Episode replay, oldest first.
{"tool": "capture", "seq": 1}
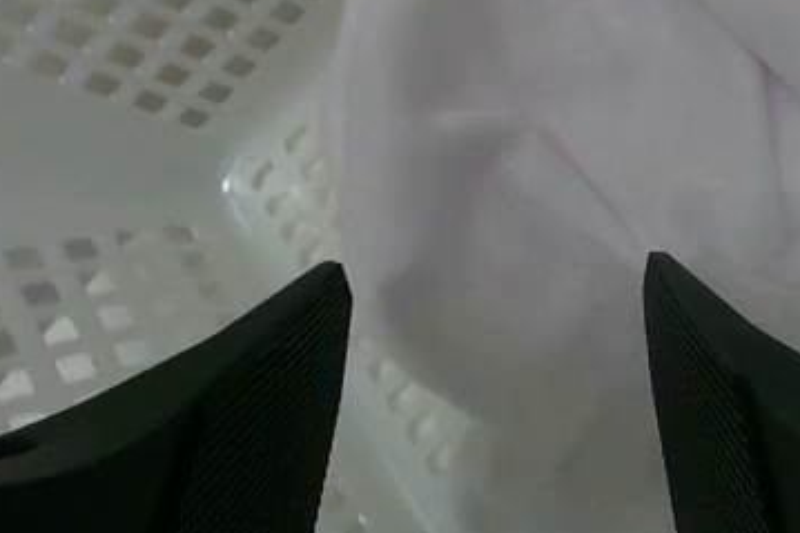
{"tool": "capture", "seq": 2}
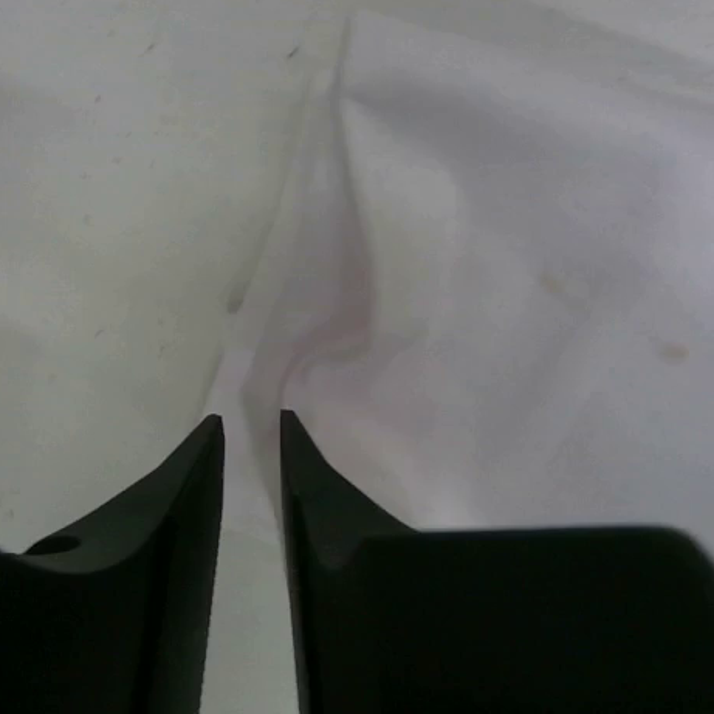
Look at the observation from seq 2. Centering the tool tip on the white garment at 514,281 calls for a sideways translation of 3 inches to the right.
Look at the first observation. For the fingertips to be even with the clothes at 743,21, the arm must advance 2 inches.
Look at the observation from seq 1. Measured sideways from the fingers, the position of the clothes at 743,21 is 2 inches to the right.
